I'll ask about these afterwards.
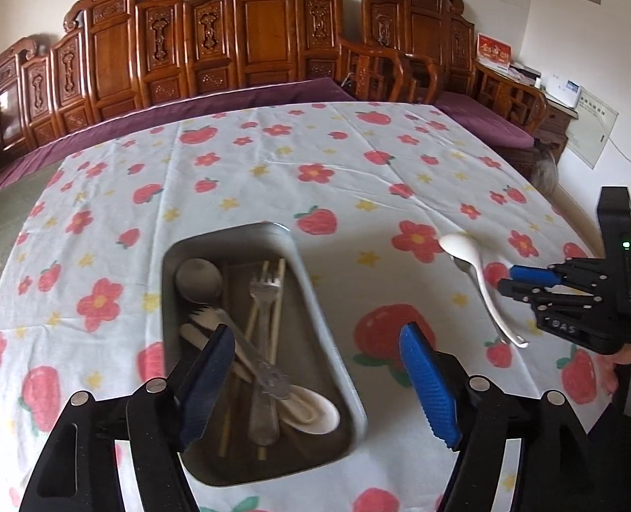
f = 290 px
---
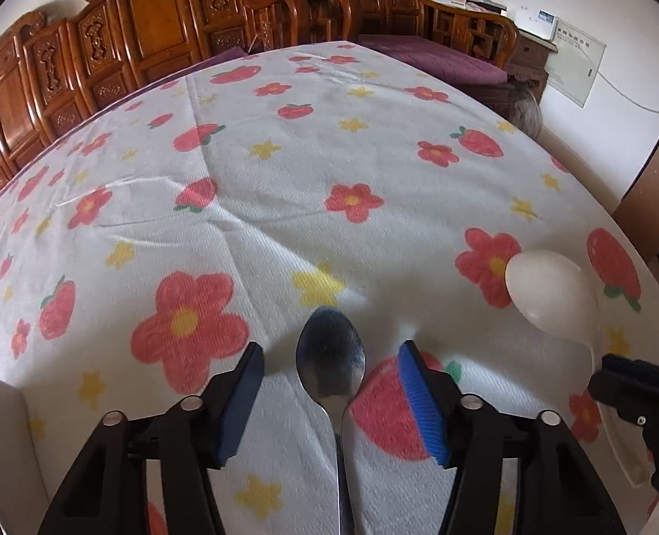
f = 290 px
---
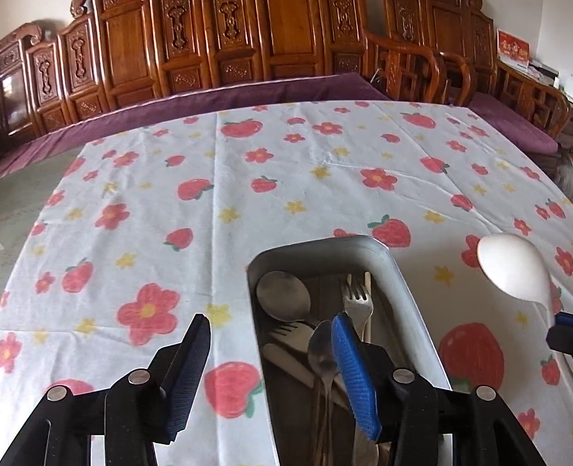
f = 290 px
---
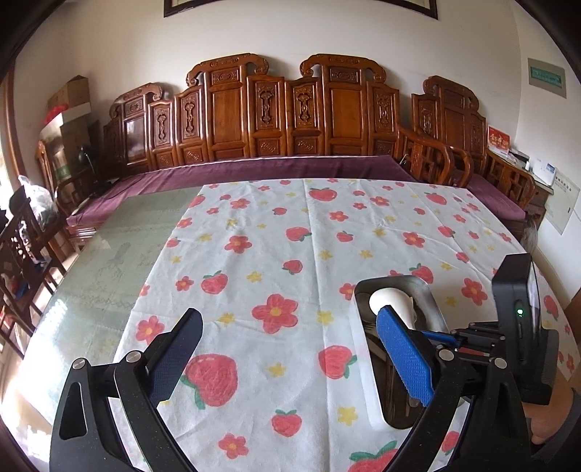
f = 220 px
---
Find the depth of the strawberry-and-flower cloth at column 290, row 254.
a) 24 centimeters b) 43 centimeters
b
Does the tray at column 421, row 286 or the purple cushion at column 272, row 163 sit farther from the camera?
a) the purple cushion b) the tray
a
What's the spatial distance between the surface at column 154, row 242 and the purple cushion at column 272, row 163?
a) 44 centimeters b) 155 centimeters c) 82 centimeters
c
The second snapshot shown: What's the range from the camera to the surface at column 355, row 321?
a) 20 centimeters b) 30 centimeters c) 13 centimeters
c
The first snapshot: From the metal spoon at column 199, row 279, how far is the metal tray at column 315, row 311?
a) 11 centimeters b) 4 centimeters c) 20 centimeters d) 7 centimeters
a
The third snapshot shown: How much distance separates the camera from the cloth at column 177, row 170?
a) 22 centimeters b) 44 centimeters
b
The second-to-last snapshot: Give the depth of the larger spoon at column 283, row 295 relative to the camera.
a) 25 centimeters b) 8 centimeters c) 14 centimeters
a
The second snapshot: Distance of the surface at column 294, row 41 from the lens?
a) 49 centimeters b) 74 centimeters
a
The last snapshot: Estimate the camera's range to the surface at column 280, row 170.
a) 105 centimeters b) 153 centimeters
a
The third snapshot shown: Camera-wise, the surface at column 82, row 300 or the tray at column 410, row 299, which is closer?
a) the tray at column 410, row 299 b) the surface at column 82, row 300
a
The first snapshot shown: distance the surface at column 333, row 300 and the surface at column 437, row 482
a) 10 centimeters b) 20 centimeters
b
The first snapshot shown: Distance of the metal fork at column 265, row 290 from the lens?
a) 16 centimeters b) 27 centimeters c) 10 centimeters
b
